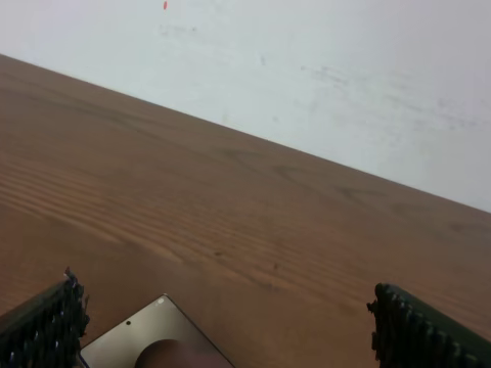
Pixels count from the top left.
Prompt: Give the distance from the end effector fingertips to the phone.
Response: 17.8 centimeters

